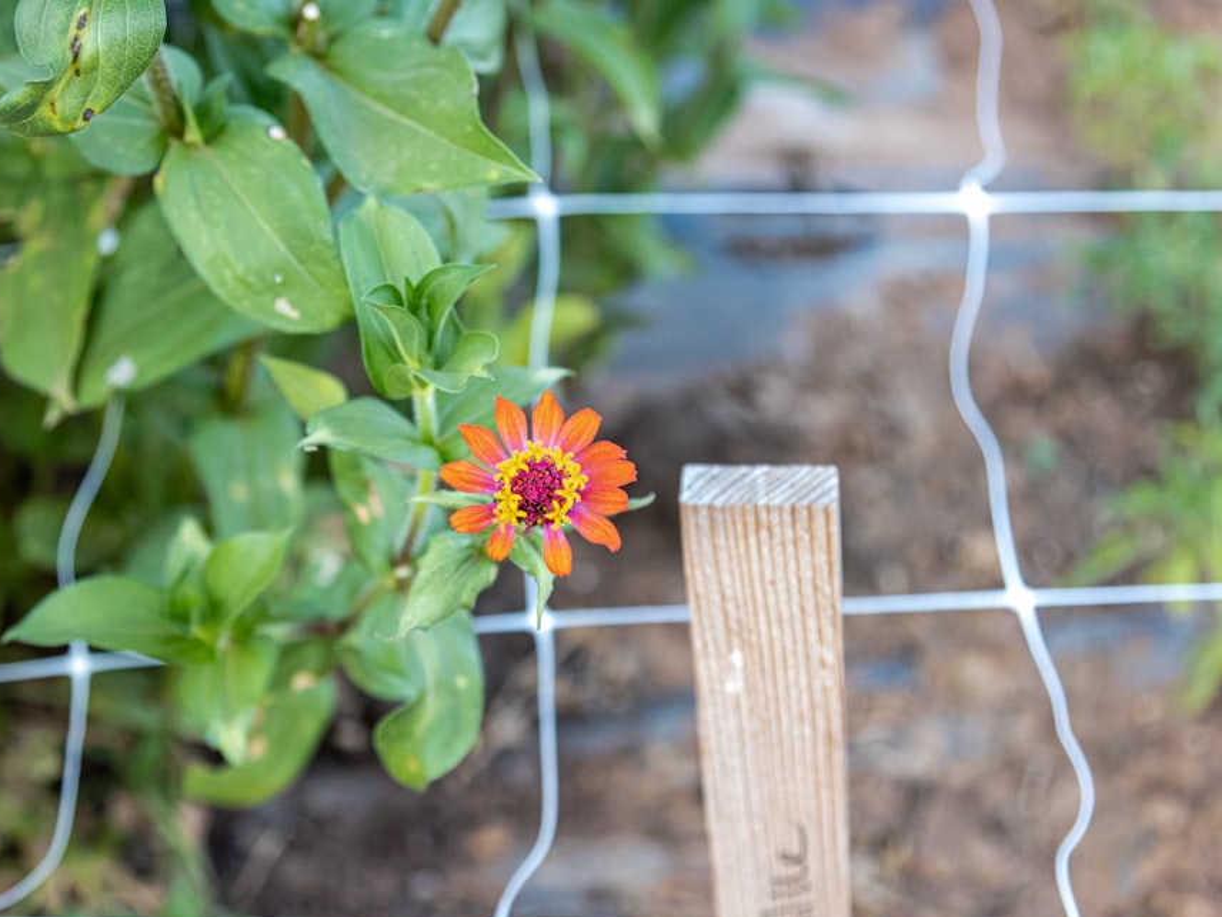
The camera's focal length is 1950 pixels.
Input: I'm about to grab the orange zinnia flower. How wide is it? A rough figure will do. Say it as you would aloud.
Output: five centimetres
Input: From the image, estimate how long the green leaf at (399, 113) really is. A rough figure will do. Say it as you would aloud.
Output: eight centimetres
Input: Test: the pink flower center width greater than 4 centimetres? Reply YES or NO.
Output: NO
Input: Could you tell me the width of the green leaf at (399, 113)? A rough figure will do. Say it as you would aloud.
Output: five centimetres
